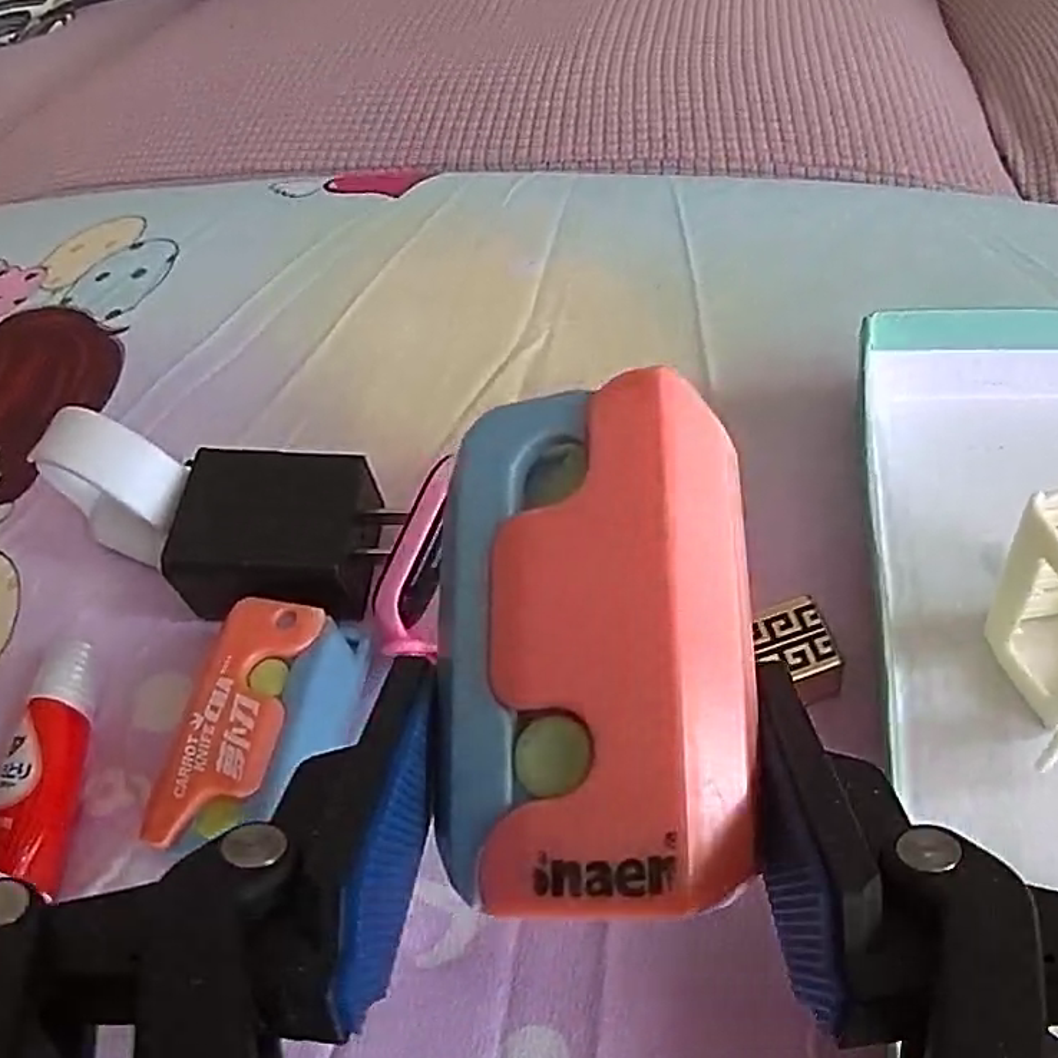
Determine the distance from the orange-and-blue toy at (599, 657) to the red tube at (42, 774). 168 mm
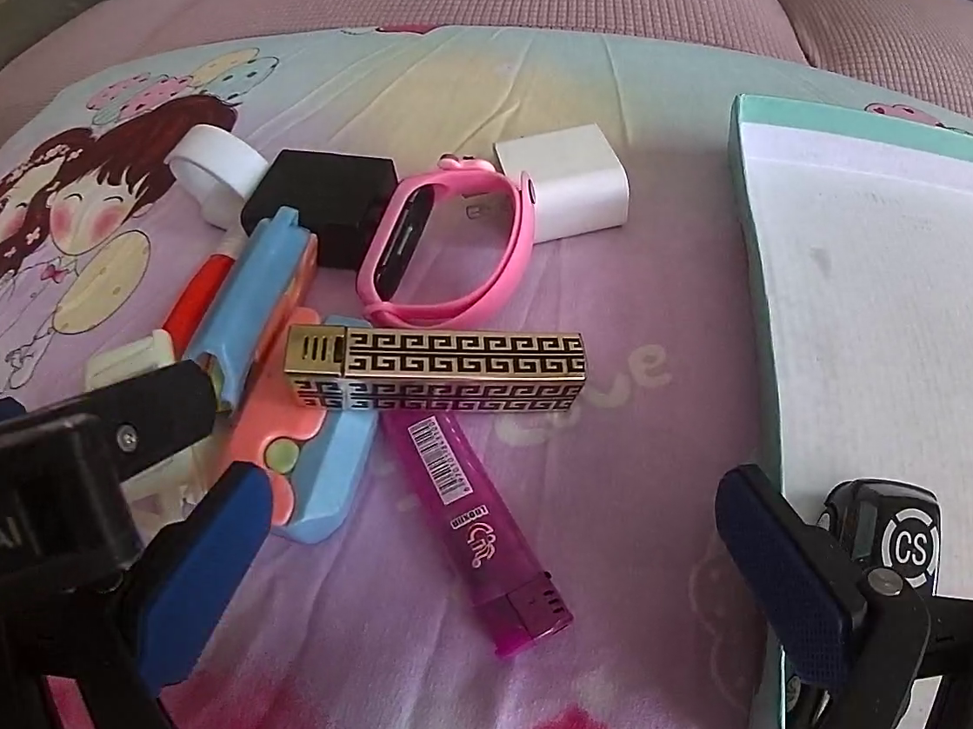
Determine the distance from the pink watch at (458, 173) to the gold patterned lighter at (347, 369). 77 mm
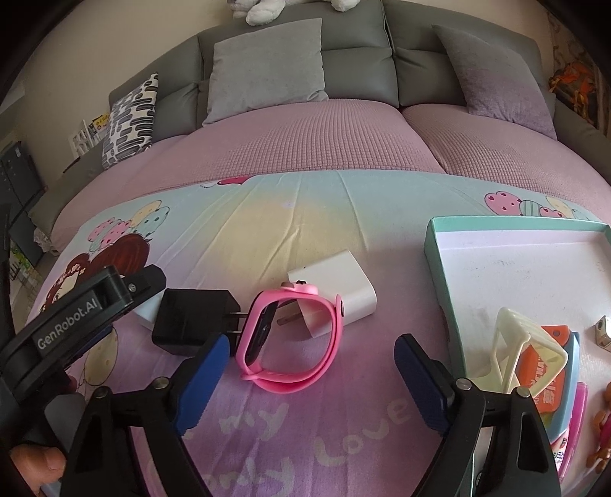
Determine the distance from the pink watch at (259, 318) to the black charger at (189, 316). 50 mm
